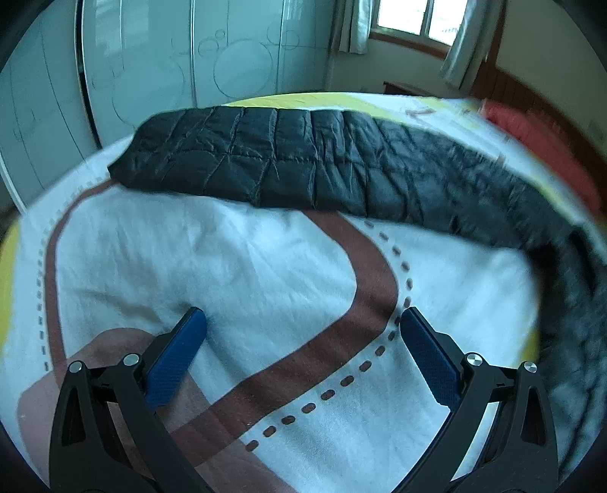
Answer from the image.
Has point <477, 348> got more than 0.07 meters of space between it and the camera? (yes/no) Yes.
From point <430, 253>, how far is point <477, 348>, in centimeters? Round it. Estimated: 7 centimeters.
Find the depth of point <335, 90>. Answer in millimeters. 1808 millimeters, roughly.
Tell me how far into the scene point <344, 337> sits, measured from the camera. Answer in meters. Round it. Depth: 0.10 meters.
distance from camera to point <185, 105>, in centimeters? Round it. Maybe 120 centimeters.
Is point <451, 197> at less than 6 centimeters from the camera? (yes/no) No.
